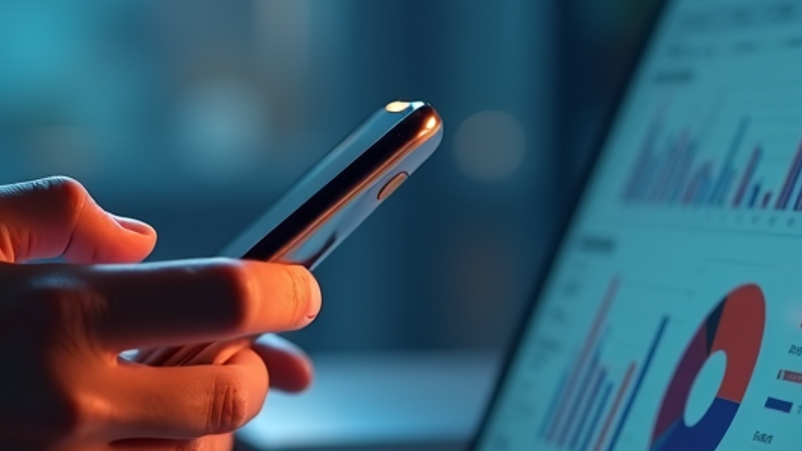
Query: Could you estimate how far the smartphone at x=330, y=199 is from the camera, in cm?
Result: Around 64 cm.
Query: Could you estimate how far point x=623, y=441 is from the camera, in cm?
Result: Around 73 cm.
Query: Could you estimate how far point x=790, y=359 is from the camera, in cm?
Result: Around 66 cm.
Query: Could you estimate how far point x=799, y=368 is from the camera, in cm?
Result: Around 65 cm.
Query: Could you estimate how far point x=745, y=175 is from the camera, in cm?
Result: Around 72 cm.
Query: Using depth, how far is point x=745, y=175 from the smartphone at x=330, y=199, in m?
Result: Looks like 0.17 m.
